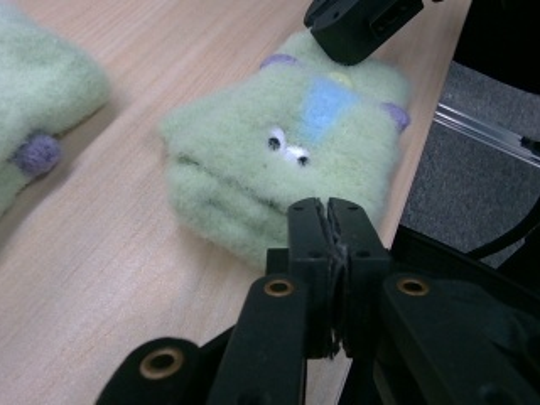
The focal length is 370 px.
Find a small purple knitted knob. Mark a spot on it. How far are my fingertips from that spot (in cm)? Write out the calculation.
Where the fingertips would meet: at (324, 227), depth ≈ 11.4 cm
Small purple knitted knob: at (36, 157), depth ≈ 11.4 cm
Ahead = object depth − fingertip depth = 11.4 − 11.4 = 0.0 cm
Right of the fingertips ≈ -9.0 cm
Down from the fingertips ≈ -2.2 cm
Straight-line distance = √(ahead² + right² + down²) = √(0.0² + (-9.0)² + (-2.2)²) = 9.3 cm
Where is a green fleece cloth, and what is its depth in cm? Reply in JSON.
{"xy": [284, 139], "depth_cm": 12.0}
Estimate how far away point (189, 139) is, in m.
0.114
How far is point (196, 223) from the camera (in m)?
0.116
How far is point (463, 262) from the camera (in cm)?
30.0
